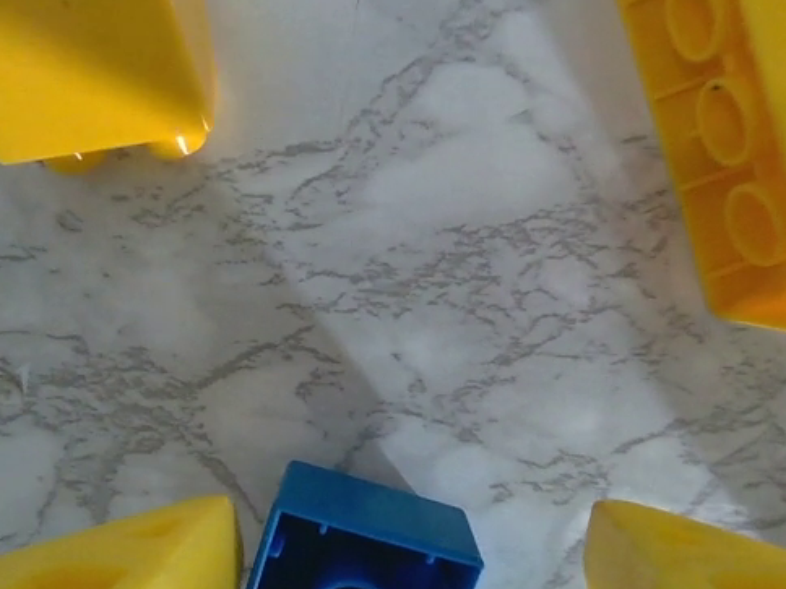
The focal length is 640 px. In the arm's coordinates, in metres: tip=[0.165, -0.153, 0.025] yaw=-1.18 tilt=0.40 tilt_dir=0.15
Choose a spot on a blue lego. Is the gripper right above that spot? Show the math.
Blue lego: at (367, 568)
Going straight down, the gripper lands at: (413, 529)
Offset right in the image ≈ -0.007 m
Offset up in the image ≈ -0.007 m
Image right, in the arm's axes = (cos(yaw), sin(yaw)) = (cos(-1.18), sin(-1.18)) = (0.381, -0.925)
Image up, in the arm's axes = (-sin(yaw), cos(yaw)) = (0.925, 0.381)
Move = offset right × image right + offset up × image up = -0.007 × (0.381, -0.925) + (-0.007) × (0.925, 0.381) = (-0.009, 0.004) m
Target = tip + move = (0.165, -0.153) + (-0.009, 0.004) = (0.156, -0.149) m
Distance to move = √((-0.009)² + 0.004²) = 0.010 m
Lined up (within 0.02 m)? 0.010 < 0.02, so yes
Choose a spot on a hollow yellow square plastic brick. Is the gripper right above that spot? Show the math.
Hollow yellow square plastic brick: at (72, 49)
Going straight down, the gripper lands at: (413, 529)
Offset right in the image ≈ -0.044 m
Offset up in the image ≈ 0.067 m
Image right, in the arm's axes = (cos(yaw), sin(yaw)) = (cos(-1.18), sin(-1.18)) = (0.381, -0.925)
Image up, in the arm's axes = (-sin(yaw), cos(yaw)) = (0.925, 0.381)
Move = offset right × image right + offset up × image up = -0.044 × (0.381, -0.925) + 0.067 × (0.925, 0.381) = (0.045, 0.066) m
Target = tip + move = (0.165, -0.153) + (0.045, 0.066) = (0.210, -0.087) m
Distance to move = √(0.045² + 0.066²) = 0.080 m
Lined up (within 0.02 m)? 0.080 ≥ 0.02, so no
